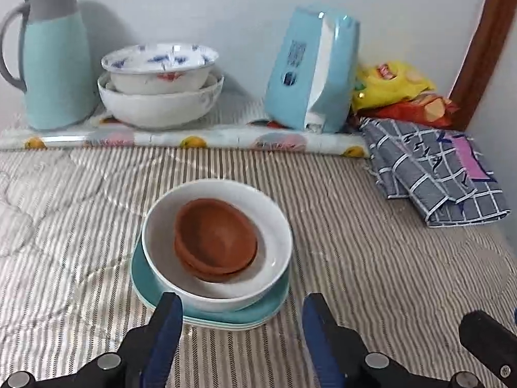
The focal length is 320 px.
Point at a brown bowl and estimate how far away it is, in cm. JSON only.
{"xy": [214, 237], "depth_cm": 27.8}
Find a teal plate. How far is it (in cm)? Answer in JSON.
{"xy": [260, 312], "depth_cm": 25.3}
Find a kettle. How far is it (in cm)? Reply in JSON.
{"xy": [55, 80], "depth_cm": 38.2}
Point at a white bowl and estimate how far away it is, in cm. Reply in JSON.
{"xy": [263, 205], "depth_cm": 28.6}
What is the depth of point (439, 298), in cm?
32.5
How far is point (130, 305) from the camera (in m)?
0.280
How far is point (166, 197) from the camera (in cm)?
27.2
